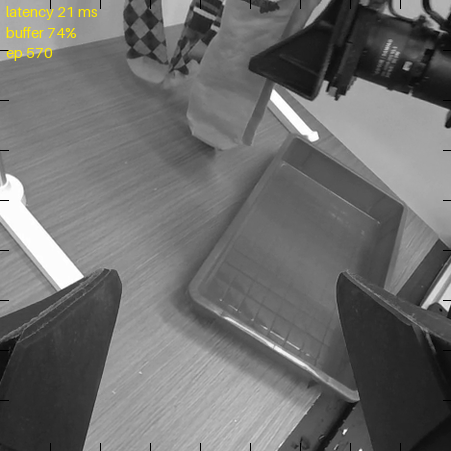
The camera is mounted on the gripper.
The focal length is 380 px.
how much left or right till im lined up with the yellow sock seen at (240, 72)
11 millimetres right
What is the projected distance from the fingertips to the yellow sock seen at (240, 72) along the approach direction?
321 millimetres
